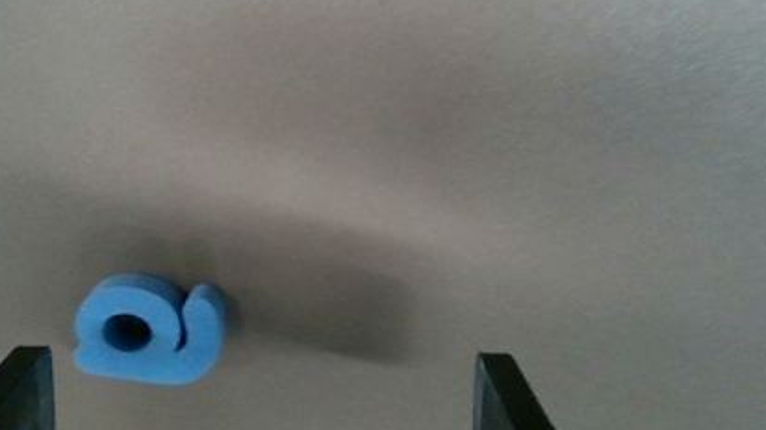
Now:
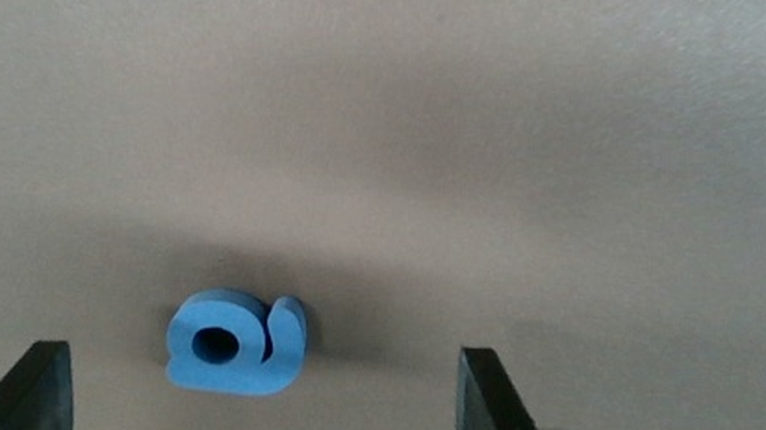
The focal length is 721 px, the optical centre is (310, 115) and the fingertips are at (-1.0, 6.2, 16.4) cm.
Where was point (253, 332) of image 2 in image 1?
[167, 321]
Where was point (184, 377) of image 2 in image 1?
[93, 363]
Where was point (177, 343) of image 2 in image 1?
[86, 329]
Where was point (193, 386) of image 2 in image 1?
[103, 373]
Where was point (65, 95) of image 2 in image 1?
out of view
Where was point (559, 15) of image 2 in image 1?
[505, 7]
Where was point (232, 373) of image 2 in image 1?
[144, 361]
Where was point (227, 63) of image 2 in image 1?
[151, 37]
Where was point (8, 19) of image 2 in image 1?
out of view
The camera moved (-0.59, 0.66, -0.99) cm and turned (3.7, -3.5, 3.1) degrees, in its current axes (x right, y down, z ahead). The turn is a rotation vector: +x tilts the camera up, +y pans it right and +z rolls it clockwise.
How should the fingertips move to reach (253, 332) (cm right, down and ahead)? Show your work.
Match in image 1: (167, 321)
Lens distortion: small
Corrected for the turn = (167, 321) rotated by (-3.7, 3.5, -3.1) degrees = (222, 376)
Disparity in y = 376 - 332 = 44 px
Pixels from centre = 376 - 115 = 261 px
Depth = (focal length × move down - pixels from centre × move ahead) / disparity = (721 × 0.66 - 261 × (-0.99)) / 44 = (475.86 - (-258.39)) / 44 = 734.25 / 44 = 16.7 cm
Right of the camera = (x - centre x) × depth / focal length = (253 - 310) × 16.7 / 721 = -1.3 cm
Down from the camera = (y - centre y) × depth / focal length = (332 - 115) × 16.7 / 721 = 5.0 cm
Offset = (right, down, depth) - fingertips = (-1.3, 5.0, 16.7) - (-1.0, 6.2, 16.4) = (-0.3, -1.2, 0.3) cm
If I closed now, would that point be between the fingertips? maybe
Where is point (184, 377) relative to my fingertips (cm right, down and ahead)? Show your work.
Match in image 1: (93, 363)
Lens distortion: small
Corrected for the turn = (93, 363) rotated by (-3.7, 3.5, -3.1) degrees = (150, 422)
Disparity in y = 422 - 377 = 45 px
Pixels from centre = 422 - 115 = 307 px
Depth = (focal length × move down - pixels from centre × move ahead) / disparity = (721 × 0.66 - 307 × (-0.99)) / 45 = (475.86 - (-303.93)) / 45 = 779.79 / 45 = 17.3 cm
Right of the camera = (x - centre x) × depth / focal length = (184 - 310) × 17.3 / 721 = -3.0 cm
Down from the camera = (y - centre y) × depth / focal length = (377 - 115) × 17.3 / 721 = 6.3 cm
Offset = (right, down, depth) - fingertips = (-3.0, 6.3, 17.3) - (-1.0, 6.2, 16.4) = (-2.0, 0.1, 0.9) cm
If I closed now, would that point be between the fingertips? maybe
